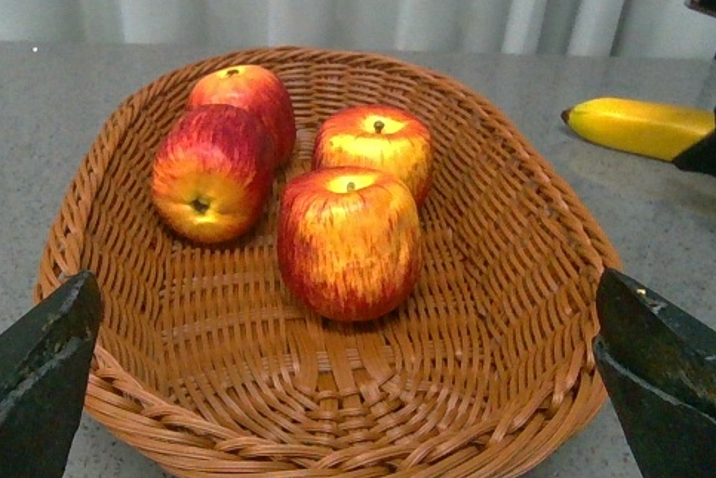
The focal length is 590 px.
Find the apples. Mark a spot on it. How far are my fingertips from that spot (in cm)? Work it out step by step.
Where the fingertips would meet: pixel (337, 280), depth ≈ 10.2 cm
Apples: pixel (349, 244), depth ≈ 25.4 cm
Ahead = object depth − fingertip depth = 25.4 − 10.2 = 15.2 cm
Right of the fingertips ≈ 1.8 cm
Down from the fingertips ≈ 1.6 cm
Distance = √(ahead² + right² + down²) = √(15.2² + 1.8² + 1.6²) = 15.4 cm
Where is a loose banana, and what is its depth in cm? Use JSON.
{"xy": [642, 126], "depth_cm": 44.2}
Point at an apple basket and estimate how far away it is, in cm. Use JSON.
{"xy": [509, 236], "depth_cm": 29.8}
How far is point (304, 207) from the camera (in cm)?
26.5
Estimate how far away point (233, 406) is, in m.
0.240
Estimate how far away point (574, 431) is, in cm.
17.4
